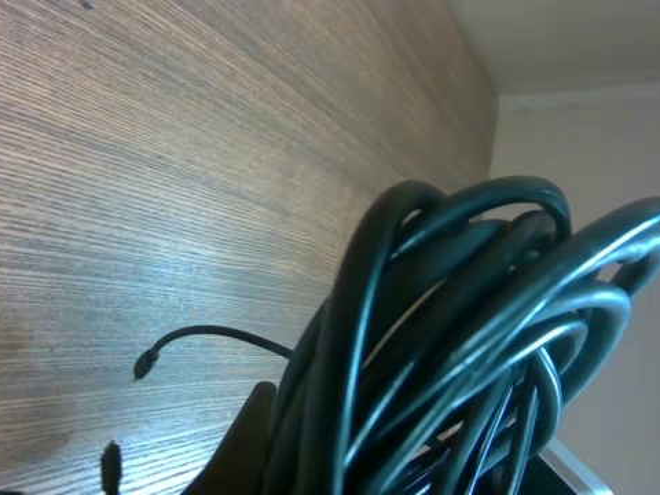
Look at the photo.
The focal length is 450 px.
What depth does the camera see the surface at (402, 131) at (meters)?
0.526 m
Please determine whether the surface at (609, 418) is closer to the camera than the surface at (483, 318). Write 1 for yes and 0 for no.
0
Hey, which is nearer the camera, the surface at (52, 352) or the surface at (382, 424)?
the surface at (382, 424)
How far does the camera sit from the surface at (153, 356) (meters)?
0.271 m
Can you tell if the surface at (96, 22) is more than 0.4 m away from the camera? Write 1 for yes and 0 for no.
0
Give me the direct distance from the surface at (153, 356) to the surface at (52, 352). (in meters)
0.063 m
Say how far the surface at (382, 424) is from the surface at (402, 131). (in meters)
0.486 m
